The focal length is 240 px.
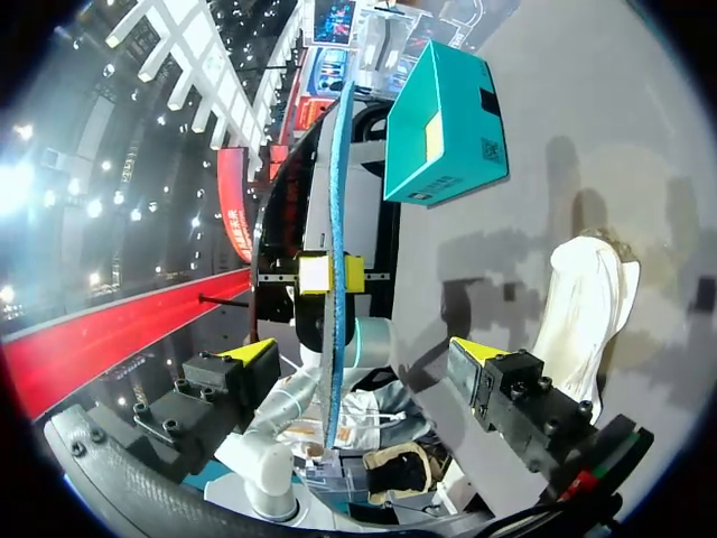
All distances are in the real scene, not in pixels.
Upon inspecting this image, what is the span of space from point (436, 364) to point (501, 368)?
569 millimetres

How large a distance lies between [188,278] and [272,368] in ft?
20.584

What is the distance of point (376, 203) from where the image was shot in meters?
2.739

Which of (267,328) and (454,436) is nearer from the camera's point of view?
(454,436)

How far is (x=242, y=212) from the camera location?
519.1 centimetres

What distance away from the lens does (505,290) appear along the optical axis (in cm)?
35.3

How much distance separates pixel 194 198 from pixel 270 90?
3833 mm

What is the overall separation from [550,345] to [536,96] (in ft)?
1.228

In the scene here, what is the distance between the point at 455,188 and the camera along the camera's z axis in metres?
0.482

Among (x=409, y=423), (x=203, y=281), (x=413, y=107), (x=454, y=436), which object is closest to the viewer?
(x=454, y=436)

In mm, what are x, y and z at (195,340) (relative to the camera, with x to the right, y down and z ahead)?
(-4362, 2125, 4773)

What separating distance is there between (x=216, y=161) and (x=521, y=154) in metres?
6.835

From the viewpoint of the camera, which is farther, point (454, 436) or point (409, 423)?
point (409, 423)

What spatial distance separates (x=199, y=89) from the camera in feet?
12.110

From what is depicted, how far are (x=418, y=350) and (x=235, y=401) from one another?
27.50 inches

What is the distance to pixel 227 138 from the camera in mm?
5176

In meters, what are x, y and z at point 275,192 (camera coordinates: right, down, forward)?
(-1.005, -0.750, 2.499)

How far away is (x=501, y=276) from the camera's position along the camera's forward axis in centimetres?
37.0

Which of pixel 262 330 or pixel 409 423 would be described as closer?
pixel 409 423

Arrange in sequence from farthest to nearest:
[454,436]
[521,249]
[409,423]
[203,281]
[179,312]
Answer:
[203,281] → [179,312] → [409,423] → [454,436] → [521,249]

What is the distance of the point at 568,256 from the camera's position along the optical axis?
0.461 ft

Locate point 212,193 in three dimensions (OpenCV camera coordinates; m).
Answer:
(-3.909, -1.678, 5.088)

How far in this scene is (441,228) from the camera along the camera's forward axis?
61.2cm
